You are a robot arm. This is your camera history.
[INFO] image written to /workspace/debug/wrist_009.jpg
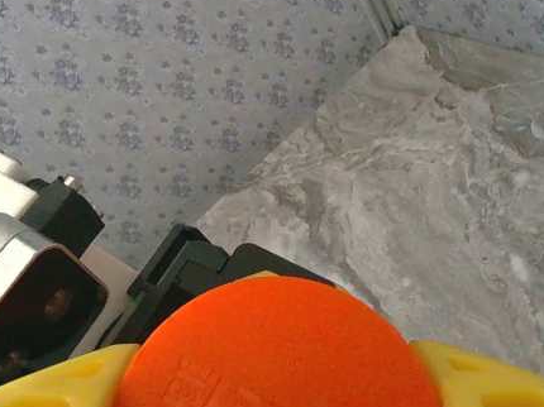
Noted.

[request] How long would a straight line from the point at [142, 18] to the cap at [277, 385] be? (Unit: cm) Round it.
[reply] 72
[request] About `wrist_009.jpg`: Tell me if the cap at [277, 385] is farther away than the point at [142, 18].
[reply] No.
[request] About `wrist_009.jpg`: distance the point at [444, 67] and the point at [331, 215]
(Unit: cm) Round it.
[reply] 28
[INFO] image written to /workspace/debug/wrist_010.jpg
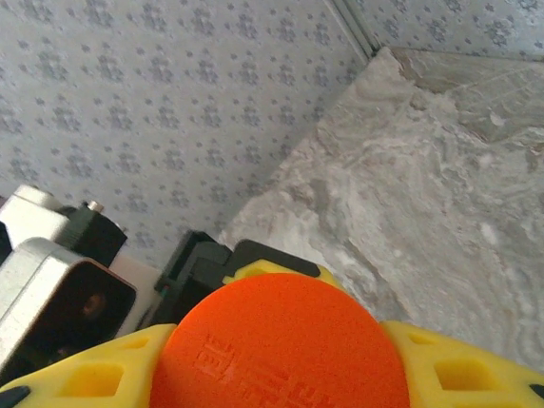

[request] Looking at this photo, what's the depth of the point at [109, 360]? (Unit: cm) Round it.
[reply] 7
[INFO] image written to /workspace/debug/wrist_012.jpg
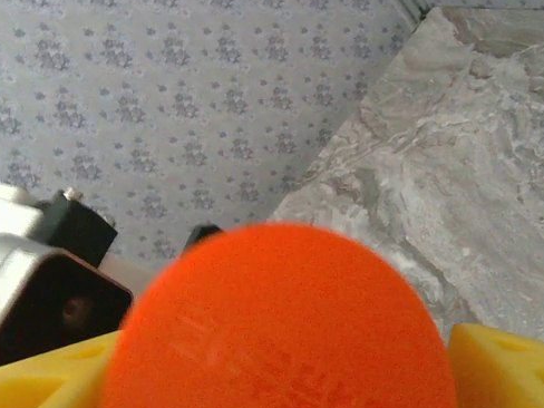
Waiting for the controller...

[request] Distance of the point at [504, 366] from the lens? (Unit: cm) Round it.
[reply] 7
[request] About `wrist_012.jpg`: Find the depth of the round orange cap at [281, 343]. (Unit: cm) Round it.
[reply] 6
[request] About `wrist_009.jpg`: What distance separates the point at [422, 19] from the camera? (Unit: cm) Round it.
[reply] 82
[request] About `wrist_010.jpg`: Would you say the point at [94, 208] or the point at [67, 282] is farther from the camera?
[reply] point at [94, 208]
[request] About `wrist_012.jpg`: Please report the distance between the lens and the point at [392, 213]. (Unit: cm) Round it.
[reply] 59
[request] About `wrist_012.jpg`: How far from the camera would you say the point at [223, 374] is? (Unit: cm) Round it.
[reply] 6
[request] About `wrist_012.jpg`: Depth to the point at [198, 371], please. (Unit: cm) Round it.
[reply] 6
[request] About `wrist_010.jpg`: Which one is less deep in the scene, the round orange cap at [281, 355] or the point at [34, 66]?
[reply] round orange cap at [281, 355]
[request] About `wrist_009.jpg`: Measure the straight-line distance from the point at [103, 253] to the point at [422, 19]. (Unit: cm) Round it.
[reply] 79
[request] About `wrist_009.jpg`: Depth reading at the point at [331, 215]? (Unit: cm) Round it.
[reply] 66
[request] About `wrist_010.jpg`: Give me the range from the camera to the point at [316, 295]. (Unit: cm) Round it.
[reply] 8
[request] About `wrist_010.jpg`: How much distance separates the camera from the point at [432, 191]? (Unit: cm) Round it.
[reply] 52
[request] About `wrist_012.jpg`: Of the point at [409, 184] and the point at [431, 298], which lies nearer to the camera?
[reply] point at [431, 298]
